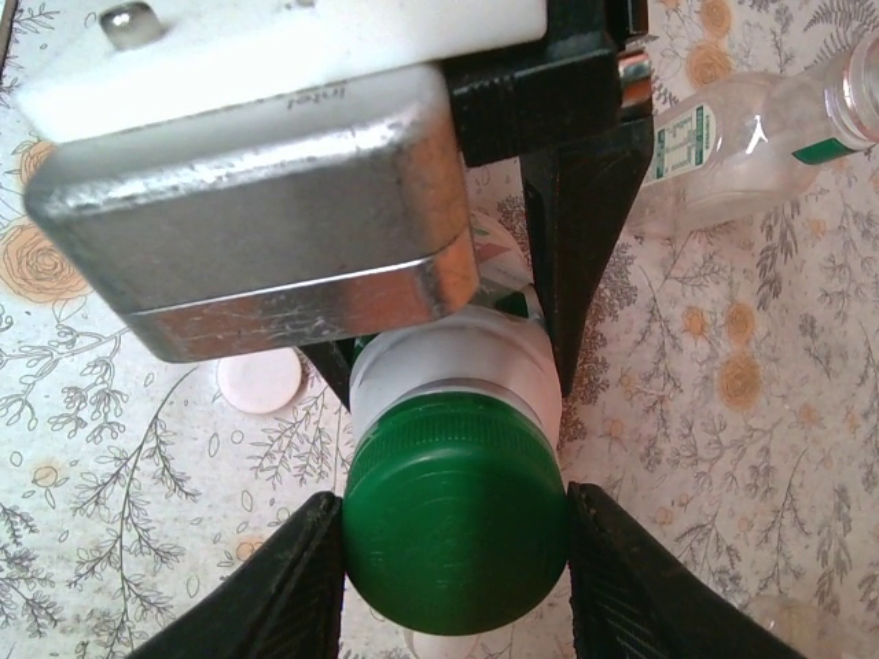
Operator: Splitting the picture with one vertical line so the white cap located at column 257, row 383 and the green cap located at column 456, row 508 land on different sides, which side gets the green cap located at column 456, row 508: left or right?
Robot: right
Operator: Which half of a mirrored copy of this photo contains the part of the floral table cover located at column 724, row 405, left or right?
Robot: left
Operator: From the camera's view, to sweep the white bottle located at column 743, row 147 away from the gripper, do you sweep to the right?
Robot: yes
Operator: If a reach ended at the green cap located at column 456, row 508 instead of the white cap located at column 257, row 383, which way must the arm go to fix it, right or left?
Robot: left
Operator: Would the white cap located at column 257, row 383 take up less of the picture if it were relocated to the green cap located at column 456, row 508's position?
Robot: no
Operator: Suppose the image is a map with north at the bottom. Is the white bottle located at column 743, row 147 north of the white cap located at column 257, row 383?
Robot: no
